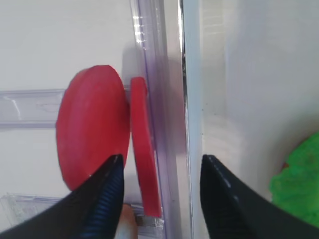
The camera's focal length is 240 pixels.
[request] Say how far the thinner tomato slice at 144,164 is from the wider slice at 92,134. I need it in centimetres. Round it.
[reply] It comes to 3 centimetres.
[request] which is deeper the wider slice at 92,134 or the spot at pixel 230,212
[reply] The wider slice at 92,134 lies farther out.
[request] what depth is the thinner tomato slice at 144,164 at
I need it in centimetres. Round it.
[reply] 12 centimetres or so.
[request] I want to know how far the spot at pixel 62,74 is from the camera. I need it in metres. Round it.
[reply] It's 0.19 metres away.
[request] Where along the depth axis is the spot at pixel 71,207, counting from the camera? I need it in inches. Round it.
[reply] Approximately 3 inches.
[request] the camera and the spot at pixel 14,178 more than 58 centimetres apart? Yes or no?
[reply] no
